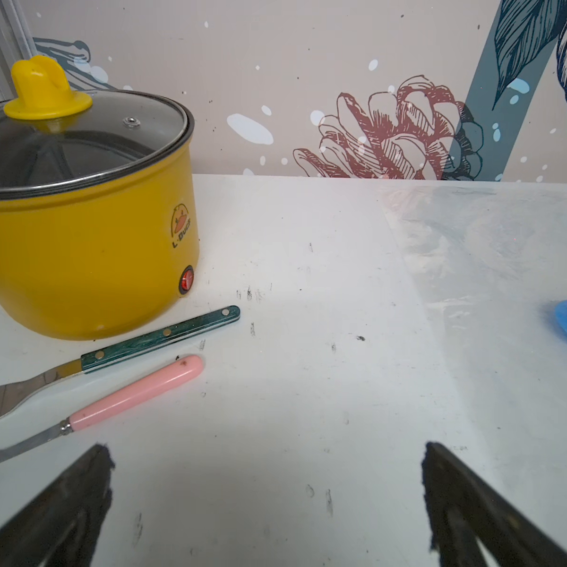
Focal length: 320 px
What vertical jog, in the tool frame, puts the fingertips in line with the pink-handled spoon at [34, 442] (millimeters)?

down: 78 mm

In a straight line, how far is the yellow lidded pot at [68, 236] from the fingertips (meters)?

around 0.150 m

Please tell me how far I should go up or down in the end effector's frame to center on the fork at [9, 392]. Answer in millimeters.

down: 69 mm

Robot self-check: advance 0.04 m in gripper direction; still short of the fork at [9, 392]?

yes

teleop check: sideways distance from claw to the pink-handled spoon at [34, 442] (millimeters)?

left: 136 mm

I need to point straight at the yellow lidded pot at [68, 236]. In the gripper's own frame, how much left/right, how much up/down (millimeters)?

left: 106 mm, up: 29 mm

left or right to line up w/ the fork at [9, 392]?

left

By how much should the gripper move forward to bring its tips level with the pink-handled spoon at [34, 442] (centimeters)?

around 6.4 cm

